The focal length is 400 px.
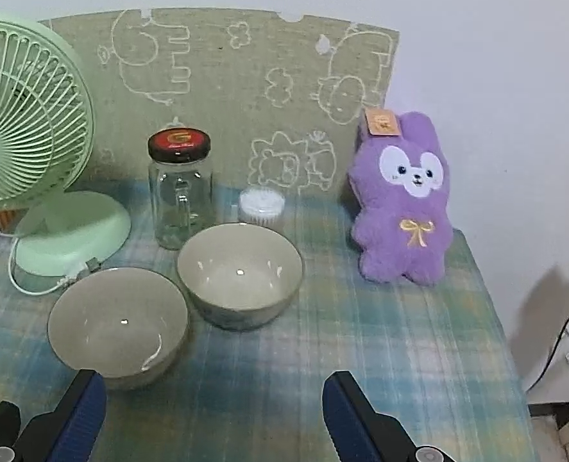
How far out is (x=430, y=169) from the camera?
1.543ft

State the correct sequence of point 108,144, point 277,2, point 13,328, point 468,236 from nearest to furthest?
point 13,328, point 277,2, point 108,144, point 468,236

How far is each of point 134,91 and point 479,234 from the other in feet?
1.942

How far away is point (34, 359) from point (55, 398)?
5.6cm

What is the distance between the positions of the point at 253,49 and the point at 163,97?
13.9 centimetres

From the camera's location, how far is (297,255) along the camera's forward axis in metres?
0.399

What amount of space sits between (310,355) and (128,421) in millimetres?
189

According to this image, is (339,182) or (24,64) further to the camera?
(339,182)

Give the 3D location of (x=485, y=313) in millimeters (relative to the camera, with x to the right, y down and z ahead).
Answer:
(267, 98, 463)

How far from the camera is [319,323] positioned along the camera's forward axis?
41.9cm

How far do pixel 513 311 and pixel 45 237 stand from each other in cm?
88.8

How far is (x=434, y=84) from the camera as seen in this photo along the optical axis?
488 millimetres

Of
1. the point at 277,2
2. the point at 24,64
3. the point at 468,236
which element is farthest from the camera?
the point at 468,236

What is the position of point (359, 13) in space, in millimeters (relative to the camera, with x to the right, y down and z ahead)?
(103, -271, 436)

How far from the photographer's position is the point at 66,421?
7.3 cm

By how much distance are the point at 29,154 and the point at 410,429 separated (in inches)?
17.02

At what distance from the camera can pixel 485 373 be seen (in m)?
0.389

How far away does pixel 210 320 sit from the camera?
365mm

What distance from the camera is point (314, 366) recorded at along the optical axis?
374mm

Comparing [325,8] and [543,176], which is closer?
[325,8]

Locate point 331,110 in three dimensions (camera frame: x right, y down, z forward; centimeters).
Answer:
(6.7, -16.3, 51.6)

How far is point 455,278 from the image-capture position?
51.1 centimetres

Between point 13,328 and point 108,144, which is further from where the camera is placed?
point 108,144
